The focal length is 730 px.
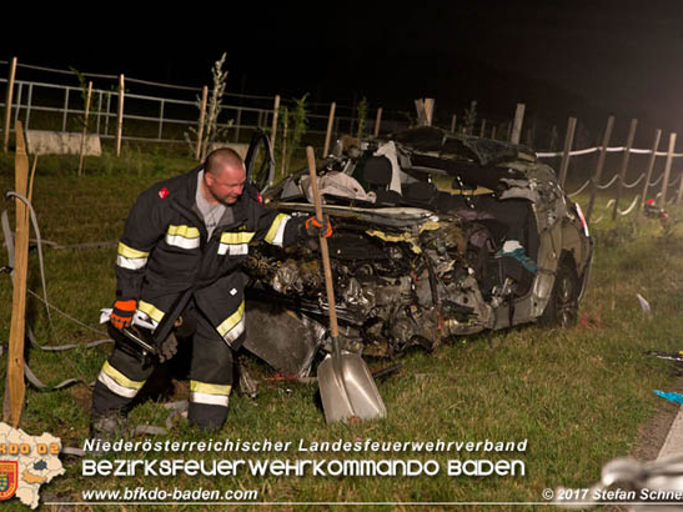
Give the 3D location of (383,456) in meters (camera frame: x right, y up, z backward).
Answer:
(0.24, -1.12, -4.05)

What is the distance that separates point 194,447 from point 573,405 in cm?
265

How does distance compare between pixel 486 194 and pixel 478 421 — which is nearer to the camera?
pixel 478 421

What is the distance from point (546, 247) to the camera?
6.49m

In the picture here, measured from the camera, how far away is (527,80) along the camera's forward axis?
205 ft

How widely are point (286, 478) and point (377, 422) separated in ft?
2.64

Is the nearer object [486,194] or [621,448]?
[621,448]

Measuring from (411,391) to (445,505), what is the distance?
1385mm

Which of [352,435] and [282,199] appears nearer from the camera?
[352,435]

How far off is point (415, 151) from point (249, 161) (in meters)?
1.94

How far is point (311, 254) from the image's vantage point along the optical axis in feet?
17.1

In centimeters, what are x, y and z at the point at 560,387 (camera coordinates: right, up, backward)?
(162, -98, -541)

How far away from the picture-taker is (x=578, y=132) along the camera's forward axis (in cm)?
2342

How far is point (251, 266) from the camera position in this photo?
509 cm

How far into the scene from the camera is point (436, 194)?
23.0 feet

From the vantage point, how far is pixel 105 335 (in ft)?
19.1

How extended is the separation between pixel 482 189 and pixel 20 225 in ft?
19.2

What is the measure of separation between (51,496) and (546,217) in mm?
4664

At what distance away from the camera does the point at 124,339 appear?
4013mm

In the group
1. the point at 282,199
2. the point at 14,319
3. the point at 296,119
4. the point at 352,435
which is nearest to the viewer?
the point at 14,319

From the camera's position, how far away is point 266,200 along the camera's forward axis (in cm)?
627

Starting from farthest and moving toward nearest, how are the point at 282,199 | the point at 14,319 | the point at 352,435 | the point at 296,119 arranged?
the point at 296,119 → the point at 282,199 → the point at 352,435 → the point at 14,319

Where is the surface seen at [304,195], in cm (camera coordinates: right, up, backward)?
(-32, 52, -626)
